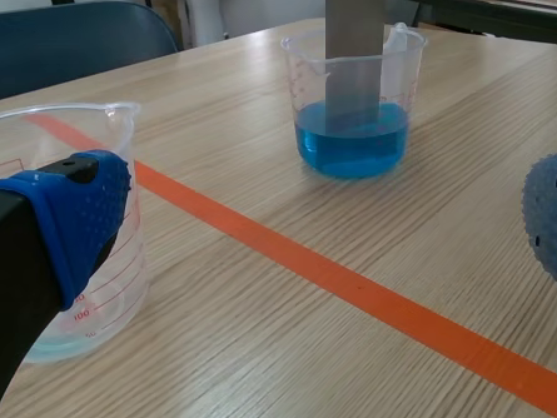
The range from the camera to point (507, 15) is 928mm.
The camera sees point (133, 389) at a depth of 196mm.
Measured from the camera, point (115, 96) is 525mm away.
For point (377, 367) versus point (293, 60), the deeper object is point (293, 60).
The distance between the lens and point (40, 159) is 229mm.
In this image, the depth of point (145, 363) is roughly 207mm.
